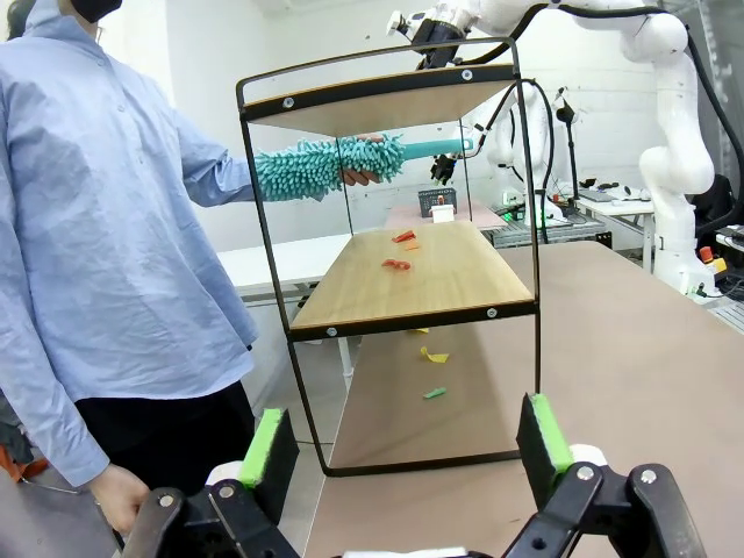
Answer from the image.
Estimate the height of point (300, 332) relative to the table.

~15.5 centimeters

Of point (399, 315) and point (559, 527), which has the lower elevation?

point (399, 315)

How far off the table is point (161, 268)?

~19.4 centimeters

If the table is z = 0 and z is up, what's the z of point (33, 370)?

~15.1 centimeters

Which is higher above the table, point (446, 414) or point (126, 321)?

point (126, 321)

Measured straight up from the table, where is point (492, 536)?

~0.0 centimeters

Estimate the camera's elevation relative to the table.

~27.9 centimeters

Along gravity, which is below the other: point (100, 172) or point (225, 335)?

point (225, 335)

